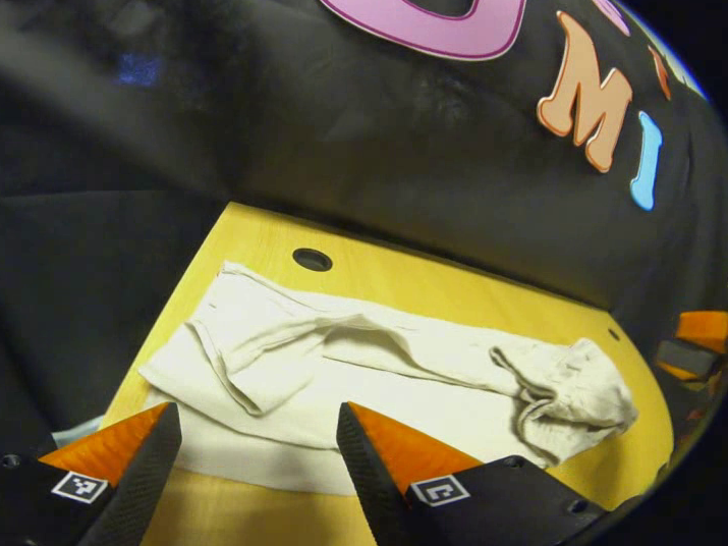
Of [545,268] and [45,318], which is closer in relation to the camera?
[45,318]

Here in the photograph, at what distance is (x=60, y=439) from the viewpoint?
387mm

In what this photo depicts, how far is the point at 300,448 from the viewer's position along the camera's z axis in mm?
198

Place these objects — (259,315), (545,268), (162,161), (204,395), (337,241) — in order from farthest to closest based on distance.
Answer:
(545,268) → (337,241) → (162,161) → (259,315) → (204,395)

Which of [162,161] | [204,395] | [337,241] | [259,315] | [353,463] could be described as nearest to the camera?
[353,463]

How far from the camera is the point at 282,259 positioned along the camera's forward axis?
40.5cm

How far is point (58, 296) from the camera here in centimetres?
34.1

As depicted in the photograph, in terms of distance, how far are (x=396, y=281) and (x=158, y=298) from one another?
397 mm

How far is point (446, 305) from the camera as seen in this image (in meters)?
0.47

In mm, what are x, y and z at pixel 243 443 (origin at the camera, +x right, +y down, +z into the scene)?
(-72, 133, 183)

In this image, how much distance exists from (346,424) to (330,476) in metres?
0.10

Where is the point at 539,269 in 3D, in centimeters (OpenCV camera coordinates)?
(39.1, -0.8, 64.3)

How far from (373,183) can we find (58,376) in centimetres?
68.7

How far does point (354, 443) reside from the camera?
12.0 centimetres

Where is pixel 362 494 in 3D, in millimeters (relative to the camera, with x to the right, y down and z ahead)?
(8, 94, 98)

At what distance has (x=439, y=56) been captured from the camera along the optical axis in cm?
34.1

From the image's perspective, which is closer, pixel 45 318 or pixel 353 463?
pixel 353 463

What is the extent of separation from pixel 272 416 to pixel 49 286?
17.11 inches

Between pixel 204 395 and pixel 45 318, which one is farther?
pixel 45 318

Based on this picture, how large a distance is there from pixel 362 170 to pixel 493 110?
0.776 feet

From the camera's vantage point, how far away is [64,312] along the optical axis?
1.169 feet

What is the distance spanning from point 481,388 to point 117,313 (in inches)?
22.02

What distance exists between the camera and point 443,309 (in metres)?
0.46
